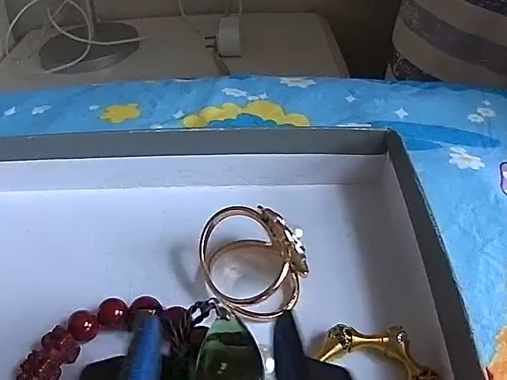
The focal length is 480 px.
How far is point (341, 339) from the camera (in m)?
0.151
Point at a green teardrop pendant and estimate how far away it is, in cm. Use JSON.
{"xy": [229, 357], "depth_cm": 14.0}
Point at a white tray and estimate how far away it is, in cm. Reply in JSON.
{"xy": [31, 241], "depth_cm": 20.1}
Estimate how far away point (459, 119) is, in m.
0.257
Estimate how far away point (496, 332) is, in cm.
15.8
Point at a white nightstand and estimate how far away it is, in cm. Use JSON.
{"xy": [277, 42], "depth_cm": 64.8}
